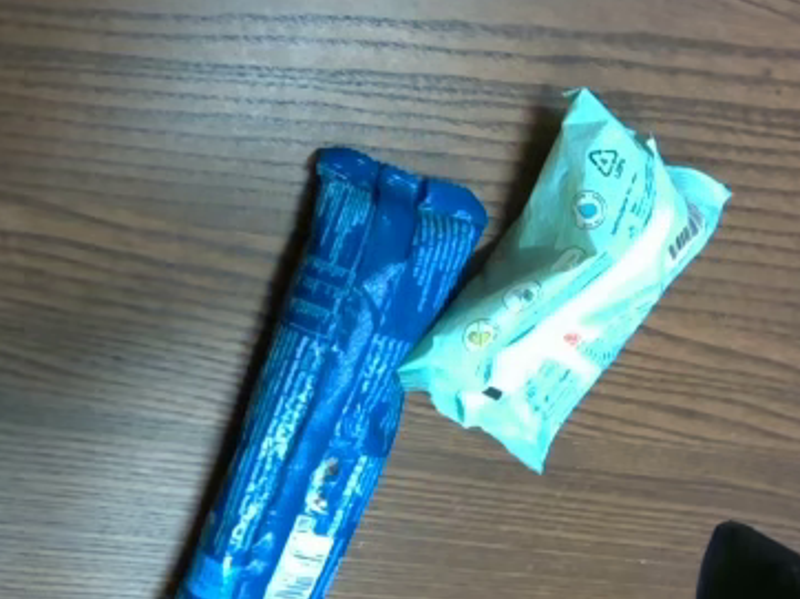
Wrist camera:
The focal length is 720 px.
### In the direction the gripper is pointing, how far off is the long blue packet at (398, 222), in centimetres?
15.4 cm

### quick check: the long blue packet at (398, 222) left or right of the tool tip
Right

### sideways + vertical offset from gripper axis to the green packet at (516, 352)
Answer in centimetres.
7.1 cm to the right / 5.0 cm down

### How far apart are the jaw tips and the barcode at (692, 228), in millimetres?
214 mm

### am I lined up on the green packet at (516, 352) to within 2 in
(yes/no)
No

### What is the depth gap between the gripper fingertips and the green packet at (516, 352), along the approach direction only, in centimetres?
14.5 cm

